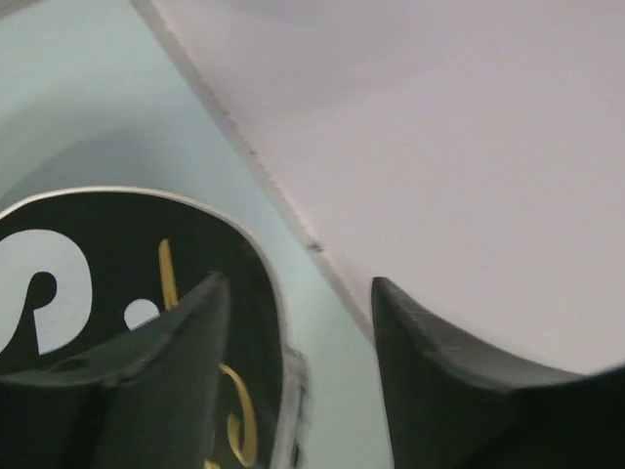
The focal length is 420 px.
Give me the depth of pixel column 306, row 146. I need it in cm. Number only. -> 41.1
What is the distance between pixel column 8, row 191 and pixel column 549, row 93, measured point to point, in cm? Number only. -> 37.1
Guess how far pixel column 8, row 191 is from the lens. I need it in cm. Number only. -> 28.2
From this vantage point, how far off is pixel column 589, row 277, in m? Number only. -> 0.363
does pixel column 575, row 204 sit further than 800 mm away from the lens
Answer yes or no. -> No
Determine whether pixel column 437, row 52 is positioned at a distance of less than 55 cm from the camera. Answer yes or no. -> Yes
